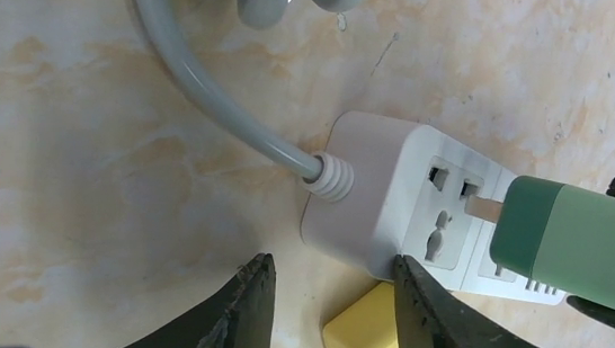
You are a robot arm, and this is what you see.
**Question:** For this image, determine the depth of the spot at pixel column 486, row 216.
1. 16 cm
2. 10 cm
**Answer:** 1. 16 cm

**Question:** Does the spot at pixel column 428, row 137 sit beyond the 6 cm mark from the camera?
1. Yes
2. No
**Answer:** 1. Yes

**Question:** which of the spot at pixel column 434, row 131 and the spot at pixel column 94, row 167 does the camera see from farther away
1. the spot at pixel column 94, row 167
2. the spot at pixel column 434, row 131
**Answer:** 2. the spot at pixel column 434, row 131

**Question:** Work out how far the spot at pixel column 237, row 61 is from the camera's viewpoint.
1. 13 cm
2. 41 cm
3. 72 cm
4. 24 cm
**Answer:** 1. 13 cm

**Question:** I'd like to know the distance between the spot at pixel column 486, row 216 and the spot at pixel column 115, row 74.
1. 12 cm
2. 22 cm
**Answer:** 1. 12 cm

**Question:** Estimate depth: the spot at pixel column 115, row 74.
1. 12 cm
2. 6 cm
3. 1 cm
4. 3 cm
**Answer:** 1. 12 cm

